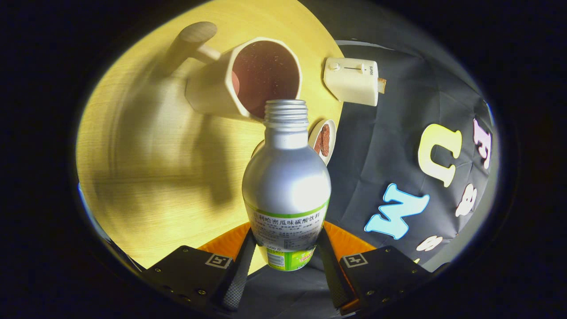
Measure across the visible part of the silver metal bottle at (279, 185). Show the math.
Real span ≈ 5.8 cm
Edges: (242, 195), (328, 173)
Apparent span = √((328 − 242)² + (195 − 173)²) = 89 px
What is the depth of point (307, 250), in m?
0.108
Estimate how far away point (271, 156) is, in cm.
8.3
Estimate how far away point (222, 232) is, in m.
0.223
